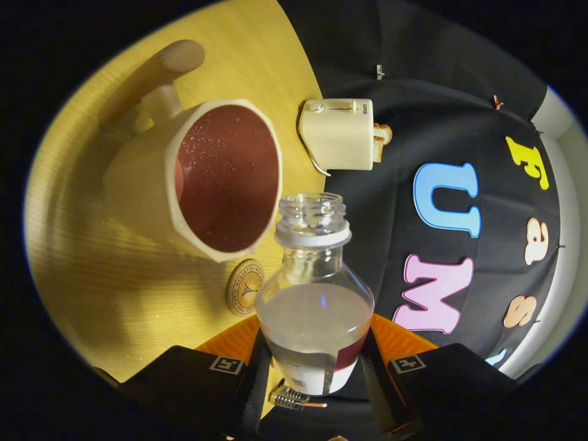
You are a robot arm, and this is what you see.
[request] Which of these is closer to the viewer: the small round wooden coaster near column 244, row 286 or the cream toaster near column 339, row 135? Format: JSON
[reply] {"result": "small round wooden coaster"}
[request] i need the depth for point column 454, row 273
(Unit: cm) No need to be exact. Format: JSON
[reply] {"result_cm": 53}
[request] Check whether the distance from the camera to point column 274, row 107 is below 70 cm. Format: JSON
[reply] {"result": true}
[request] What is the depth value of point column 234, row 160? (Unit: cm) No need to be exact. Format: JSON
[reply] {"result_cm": 11}
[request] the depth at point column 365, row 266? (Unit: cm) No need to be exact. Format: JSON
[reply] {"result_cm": 64}
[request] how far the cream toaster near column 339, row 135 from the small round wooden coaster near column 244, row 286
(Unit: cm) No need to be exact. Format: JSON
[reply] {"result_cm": 35}
